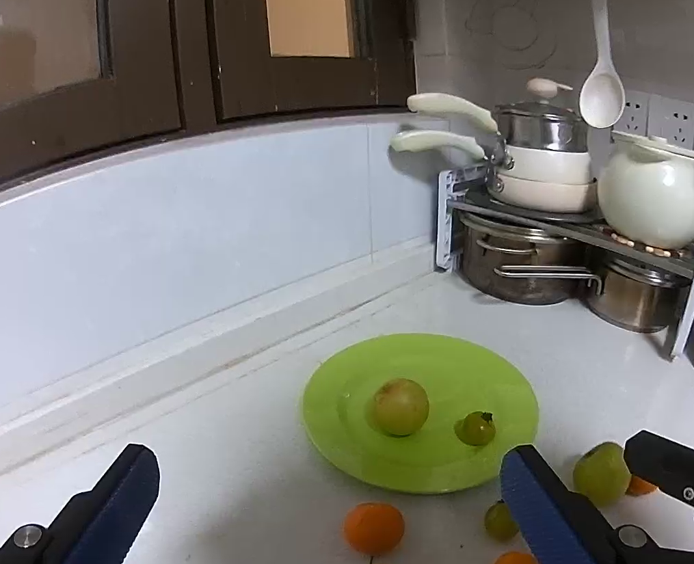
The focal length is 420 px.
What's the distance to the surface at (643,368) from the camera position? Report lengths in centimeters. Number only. 41.5
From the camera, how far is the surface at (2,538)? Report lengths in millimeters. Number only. 222
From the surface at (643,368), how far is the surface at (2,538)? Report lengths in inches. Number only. 27.8
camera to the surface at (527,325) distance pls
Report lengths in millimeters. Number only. 520
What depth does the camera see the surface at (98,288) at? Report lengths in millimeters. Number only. 356
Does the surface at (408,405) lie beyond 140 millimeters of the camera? Yes
